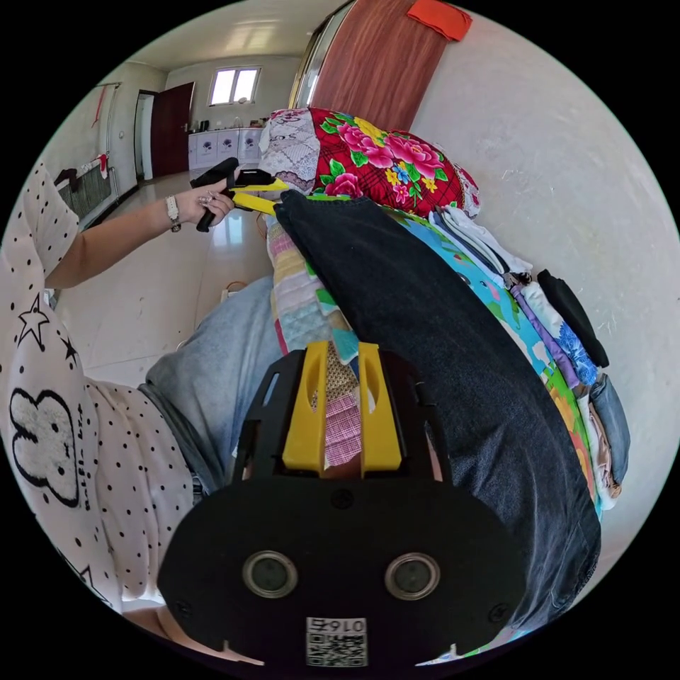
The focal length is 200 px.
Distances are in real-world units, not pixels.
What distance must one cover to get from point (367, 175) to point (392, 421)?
2.865ft

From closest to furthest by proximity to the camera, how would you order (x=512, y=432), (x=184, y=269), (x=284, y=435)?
(x=284, y=435)
(x=512, y=432)
(x=184, y=269)

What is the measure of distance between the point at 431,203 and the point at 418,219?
0.14 meters

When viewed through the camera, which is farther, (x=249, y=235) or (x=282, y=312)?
(x=249, y=235)

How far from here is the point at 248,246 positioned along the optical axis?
1.49 m

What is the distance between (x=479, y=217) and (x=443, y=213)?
531 mm

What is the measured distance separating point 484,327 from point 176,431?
2.224 ft

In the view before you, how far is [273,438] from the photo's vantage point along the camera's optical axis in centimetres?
6.5

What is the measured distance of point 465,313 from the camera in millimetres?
366

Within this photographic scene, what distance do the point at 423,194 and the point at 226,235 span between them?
1.72m

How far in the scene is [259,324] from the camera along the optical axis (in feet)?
1.57

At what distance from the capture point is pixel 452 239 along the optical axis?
742mm

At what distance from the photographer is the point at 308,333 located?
1.121 ft

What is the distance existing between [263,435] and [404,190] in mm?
1001

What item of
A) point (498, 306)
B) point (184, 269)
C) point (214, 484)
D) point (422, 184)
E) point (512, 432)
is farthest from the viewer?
point (184, 269)

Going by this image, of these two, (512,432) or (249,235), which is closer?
(512,432)

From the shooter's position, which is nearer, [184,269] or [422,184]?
[422,184]

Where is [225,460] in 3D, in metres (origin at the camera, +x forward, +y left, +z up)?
(0.393, 0.289, -0.279)

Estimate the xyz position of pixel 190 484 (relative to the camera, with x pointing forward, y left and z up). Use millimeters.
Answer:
(250, 282, -255)

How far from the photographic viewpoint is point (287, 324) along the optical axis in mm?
366

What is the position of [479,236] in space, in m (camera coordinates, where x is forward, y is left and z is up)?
(0.660, -0.589, 0.470)

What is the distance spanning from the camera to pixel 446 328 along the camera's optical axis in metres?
0.33

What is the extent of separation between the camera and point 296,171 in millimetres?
513
